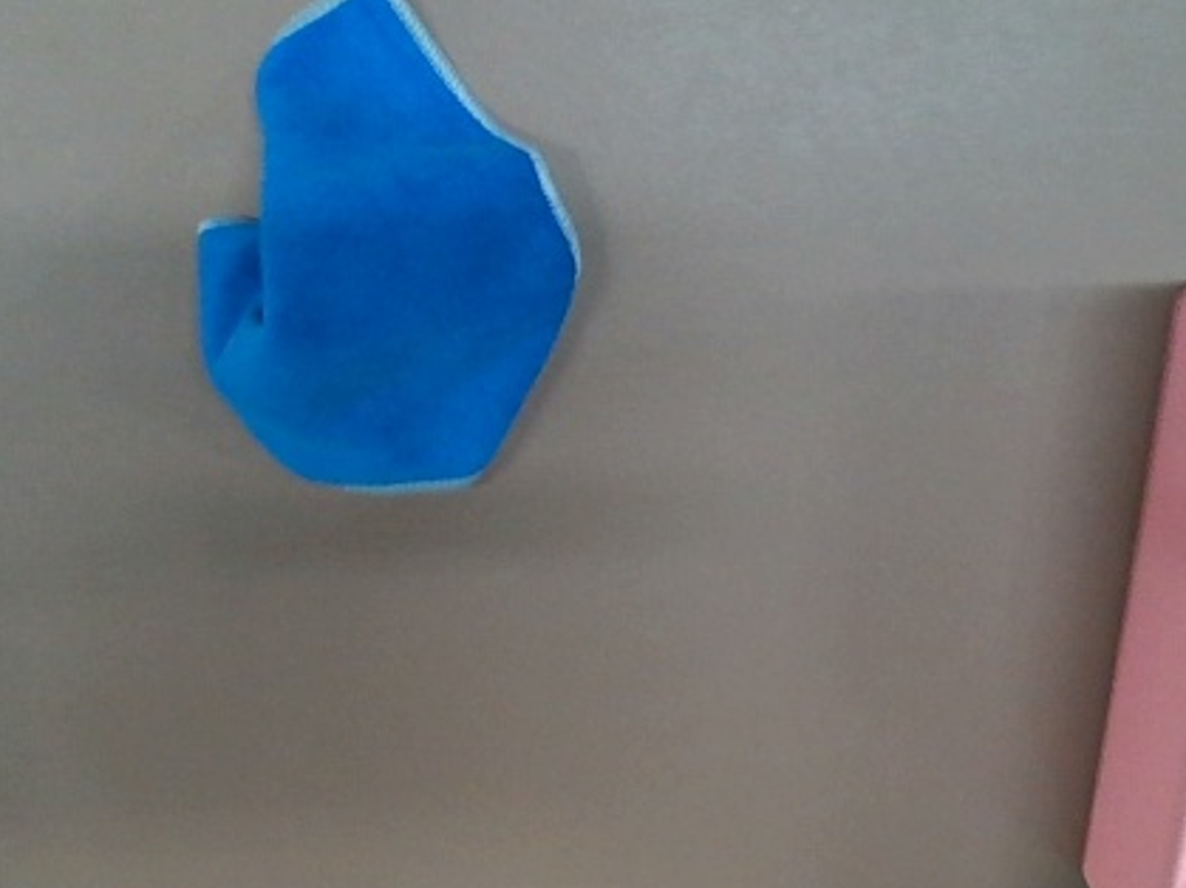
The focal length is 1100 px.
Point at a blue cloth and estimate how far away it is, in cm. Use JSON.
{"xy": [383, 318], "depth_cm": 43.7}
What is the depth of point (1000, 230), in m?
0.443
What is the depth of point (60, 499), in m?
0.499
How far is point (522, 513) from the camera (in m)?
0.495
